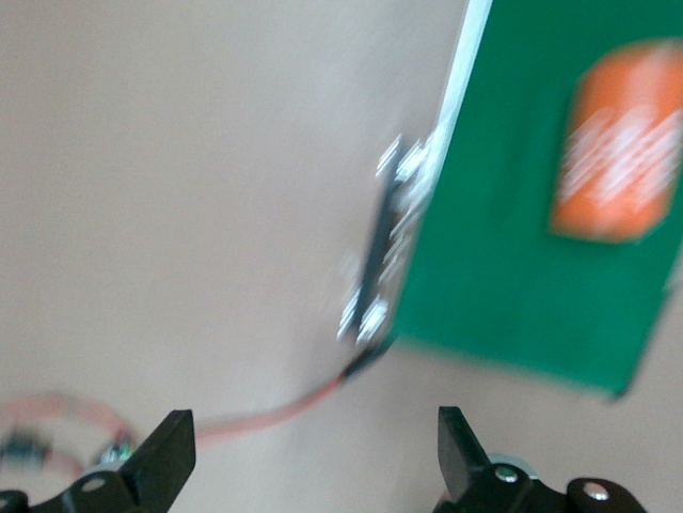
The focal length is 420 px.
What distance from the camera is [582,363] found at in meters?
0.25

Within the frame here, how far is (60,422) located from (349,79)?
14.86 inches

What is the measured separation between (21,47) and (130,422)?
0.31 m

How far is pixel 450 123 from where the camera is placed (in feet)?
0.75

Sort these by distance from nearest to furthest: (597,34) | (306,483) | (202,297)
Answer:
(597,34), (202,297), (306,483)

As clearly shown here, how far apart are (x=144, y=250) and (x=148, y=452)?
0.24 metres

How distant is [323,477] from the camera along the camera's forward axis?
35.2cm

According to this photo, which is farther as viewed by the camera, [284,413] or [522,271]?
[284,413]

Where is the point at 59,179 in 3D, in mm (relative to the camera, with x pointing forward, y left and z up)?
(321, 224, 64)

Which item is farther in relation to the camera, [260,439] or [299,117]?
[260,439]

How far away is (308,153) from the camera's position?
0.30m

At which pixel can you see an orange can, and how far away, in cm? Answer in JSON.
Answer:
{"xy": [617, 155], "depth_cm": 21.6}

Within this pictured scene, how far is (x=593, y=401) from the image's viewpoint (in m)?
0.32

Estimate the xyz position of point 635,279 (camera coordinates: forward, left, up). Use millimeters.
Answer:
(234, -166, -10)

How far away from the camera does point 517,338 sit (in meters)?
0.25

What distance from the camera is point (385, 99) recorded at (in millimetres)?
292

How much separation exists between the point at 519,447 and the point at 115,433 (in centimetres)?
34.3

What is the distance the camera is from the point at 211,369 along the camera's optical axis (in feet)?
1.12
